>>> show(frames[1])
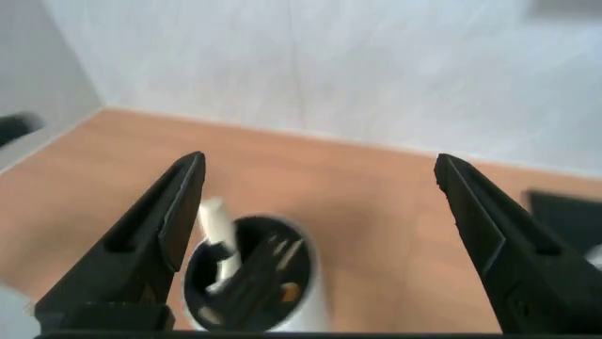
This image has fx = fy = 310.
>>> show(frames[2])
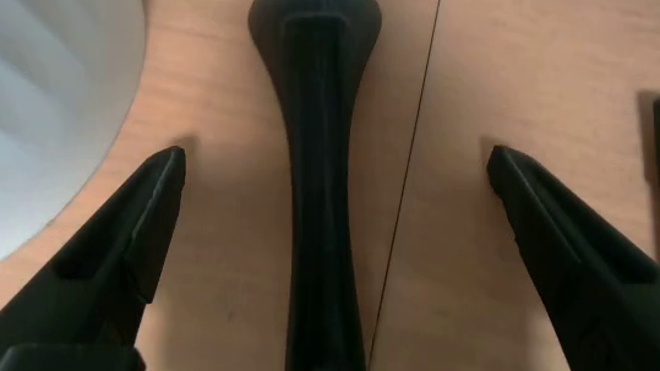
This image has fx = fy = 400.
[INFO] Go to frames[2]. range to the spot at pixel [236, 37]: 147mm
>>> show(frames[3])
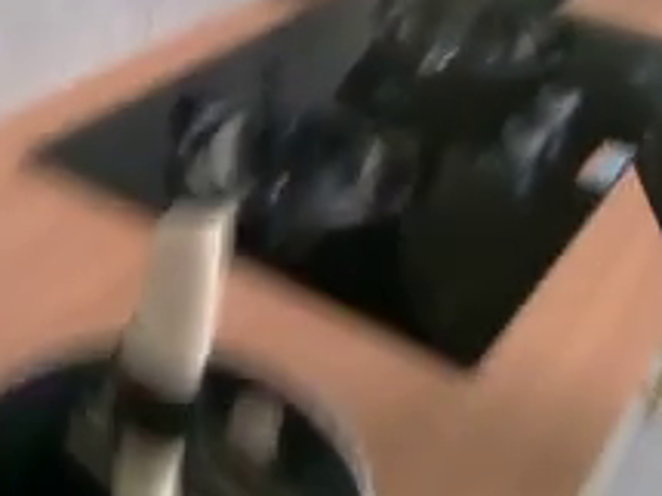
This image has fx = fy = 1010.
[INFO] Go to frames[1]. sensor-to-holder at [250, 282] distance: 351mm
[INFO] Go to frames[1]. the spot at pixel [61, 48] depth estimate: 916mm
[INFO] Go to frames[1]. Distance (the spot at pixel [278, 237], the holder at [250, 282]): 67mm
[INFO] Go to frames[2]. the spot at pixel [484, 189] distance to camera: 135mm
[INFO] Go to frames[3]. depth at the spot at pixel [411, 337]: 674mm
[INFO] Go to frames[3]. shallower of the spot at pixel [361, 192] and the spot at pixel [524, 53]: the spot at pixel [361, 192]
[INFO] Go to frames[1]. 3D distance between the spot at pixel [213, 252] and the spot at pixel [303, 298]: 121mm
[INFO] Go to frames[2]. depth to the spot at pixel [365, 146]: 139mm
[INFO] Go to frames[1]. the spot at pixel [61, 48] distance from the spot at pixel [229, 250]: 968mm
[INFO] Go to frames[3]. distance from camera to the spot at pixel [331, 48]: 1041mm
